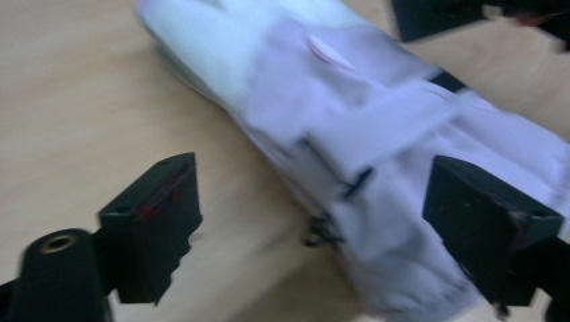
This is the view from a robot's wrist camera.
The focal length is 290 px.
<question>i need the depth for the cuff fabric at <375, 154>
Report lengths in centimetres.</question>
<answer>10.7 cm</answer>
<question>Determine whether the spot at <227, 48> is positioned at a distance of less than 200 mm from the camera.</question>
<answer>yes</answer>
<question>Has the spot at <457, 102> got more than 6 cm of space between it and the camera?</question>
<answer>yes</answer>
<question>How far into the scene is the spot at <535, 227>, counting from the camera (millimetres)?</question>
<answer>60 mm</answer>
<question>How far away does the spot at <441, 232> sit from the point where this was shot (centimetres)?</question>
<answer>8.4 cm</answer>
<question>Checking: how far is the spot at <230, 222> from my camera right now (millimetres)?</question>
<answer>162 mm</answer>
